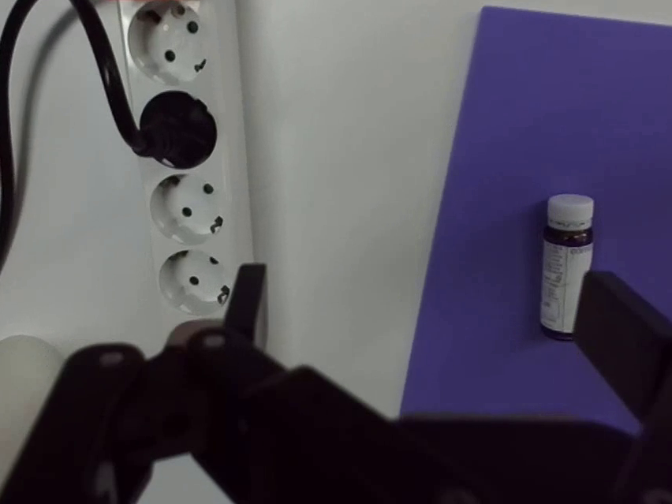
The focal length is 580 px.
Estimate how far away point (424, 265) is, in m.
0.342
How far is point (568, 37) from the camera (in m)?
0.292
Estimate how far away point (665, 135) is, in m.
0.300
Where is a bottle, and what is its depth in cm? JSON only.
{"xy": [568, 237], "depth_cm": 30.0}
